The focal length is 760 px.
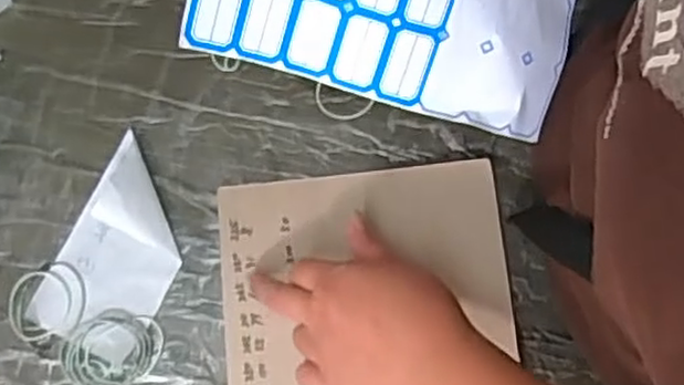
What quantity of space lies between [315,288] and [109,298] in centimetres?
17.3

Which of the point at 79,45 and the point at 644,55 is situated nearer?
the point at 644,55

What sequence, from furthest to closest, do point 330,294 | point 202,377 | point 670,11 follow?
point 202,377, point 330,294, point 670,11

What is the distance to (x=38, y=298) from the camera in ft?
1.806

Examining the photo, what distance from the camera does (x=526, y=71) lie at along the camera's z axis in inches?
15.24

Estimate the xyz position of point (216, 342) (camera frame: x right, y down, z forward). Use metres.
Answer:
(-0.090, 0.106, 0.550)

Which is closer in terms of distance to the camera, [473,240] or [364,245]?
[364,245]

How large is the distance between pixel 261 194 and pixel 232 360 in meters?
0.119

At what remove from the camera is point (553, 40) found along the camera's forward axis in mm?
392

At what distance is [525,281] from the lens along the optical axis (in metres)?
0.548

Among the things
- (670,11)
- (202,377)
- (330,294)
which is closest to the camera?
(670,11)

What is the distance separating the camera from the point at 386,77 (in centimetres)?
37.6

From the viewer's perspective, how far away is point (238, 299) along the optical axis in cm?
54.9

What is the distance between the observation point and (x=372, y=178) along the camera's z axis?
0.559m

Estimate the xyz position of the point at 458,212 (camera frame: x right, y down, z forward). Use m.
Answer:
(0.083, 0.014, 0.552)

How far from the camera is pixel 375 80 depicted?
376 mm

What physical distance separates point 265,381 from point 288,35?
0.891ft

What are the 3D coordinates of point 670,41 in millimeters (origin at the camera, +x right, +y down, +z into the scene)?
(114, -53, 265)

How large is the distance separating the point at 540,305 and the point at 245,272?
21.1cm

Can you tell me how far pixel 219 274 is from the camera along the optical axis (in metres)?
0.557

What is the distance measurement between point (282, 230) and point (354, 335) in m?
0.128

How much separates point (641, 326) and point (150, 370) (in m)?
0.376

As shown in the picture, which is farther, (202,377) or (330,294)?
(202,377)
